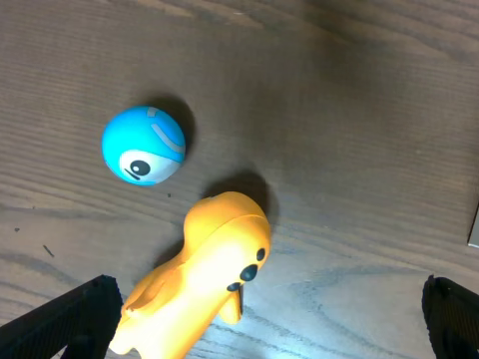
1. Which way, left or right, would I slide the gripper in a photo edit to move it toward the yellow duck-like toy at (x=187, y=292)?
Left
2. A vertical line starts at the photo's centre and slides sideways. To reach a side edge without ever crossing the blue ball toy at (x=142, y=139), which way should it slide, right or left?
Right
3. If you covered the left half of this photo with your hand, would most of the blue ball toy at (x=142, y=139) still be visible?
No
